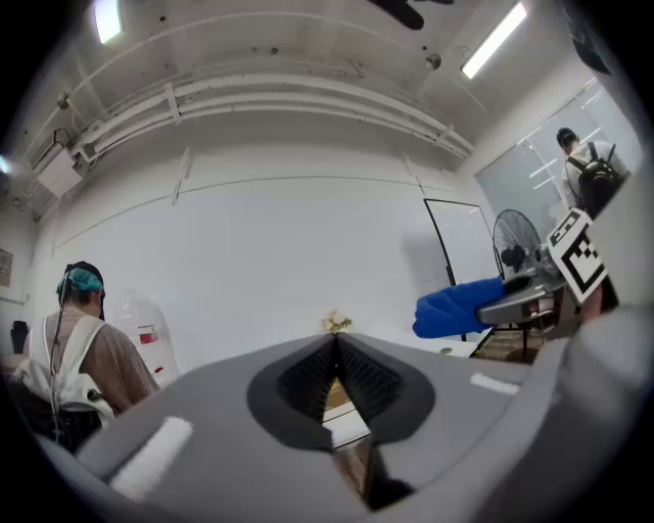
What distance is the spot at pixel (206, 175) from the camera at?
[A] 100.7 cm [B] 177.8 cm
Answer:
A
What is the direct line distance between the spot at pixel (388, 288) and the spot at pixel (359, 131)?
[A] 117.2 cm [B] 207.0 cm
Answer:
B
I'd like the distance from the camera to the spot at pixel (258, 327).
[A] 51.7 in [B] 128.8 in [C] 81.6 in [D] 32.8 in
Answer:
D
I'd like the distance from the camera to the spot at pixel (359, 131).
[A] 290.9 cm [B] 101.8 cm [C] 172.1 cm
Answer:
C
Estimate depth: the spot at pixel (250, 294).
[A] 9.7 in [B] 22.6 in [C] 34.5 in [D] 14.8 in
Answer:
C
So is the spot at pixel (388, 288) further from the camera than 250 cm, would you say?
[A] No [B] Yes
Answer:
A
